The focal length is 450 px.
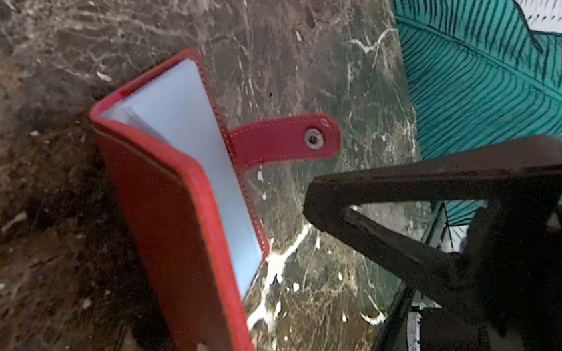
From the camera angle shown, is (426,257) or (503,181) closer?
(503,181)

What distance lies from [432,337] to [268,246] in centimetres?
23.4

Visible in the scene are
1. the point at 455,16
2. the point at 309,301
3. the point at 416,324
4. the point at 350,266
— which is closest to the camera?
the point at 309,301

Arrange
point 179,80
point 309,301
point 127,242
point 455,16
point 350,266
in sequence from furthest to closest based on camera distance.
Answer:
point 455,16 > point 350,266 > point 309,301 > point 179,80 > point 127,242

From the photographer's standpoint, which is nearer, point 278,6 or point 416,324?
point 278,6

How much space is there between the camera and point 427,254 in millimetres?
167

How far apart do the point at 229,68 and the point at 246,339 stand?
0.562 ft

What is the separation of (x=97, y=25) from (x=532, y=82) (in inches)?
23.79

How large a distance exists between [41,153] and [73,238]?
1.04 inches

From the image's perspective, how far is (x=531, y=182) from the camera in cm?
13.7

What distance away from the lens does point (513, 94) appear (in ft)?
2.04

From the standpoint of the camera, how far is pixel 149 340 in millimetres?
159

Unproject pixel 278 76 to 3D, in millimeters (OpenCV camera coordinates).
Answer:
(-3, -57, 277)

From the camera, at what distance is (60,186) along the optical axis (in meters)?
0.14

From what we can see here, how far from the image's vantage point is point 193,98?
184mm

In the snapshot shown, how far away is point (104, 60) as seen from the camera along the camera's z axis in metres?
0.16

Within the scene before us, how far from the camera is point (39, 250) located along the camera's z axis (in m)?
0.13

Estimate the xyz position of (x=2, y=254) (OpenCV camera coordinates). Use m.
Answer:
(-0.076, 0.020, 0.117)

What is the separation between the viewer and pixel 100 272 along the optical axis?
0.14 metres

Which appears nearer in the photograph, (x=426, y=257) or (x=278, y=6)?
(x=426, y=257)

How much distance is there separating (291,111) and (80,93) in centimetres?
15.8

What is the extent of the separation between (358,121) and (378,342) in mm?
173

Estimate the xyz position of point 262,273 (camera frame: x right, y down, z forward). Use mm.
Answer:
(-11, 47, 233)
